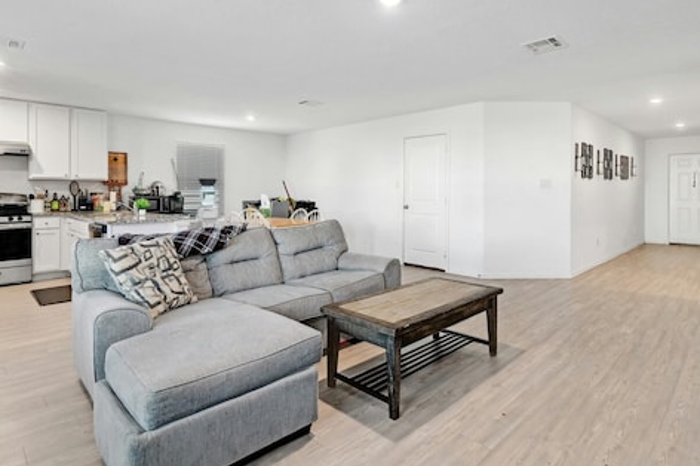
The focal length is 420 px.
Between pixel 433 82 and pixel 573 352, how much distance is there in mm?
2999

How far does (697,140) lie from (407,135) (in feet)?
20.9

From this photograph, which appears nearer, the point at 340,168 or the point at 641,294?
the point at 641,294

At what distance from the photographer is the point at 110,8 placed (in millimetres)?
2795

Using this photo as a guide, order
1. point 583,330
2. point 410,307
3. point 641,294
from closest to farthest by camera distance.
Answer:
1. point 410,307
2. point 583,330
3. point 641,294

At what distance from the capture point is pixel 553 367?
2843 millimetres

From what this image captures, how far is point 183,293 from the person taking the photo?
2763 millimetres

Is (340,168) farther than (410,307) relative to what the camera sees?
Yes

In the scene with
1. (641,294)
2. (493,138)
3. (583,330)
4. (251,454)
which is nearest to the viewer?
(251,454)

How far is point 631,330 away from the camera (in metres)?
3.51

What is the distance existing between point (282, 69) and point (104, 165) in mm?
3741

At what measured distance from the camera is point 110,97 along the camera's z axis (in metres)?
5.45

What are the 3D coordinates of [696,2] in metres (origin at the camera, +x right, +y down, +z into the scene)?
(2.19, -1.46, 2.40)

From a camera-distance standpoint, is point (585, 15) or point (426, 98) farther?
point (426, 98)

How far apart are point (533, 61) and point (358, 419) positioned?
3344 millimetres

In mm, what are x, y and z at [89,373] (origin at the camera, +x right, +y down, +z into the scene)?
(-1394, 747, 2433)

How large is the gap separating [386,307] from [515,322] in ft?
5.84

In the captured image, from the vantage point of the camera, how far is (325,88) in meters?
4.84

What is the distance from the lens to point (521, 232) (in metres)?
5.56

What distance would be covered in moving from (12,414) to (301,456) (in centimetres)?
167

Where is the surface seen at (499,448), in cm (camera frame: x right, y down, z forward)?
(71, 102, 201)

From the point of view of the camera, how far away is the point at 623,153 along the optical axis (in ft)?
24.1

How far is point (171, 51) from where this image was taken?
364 centimetres
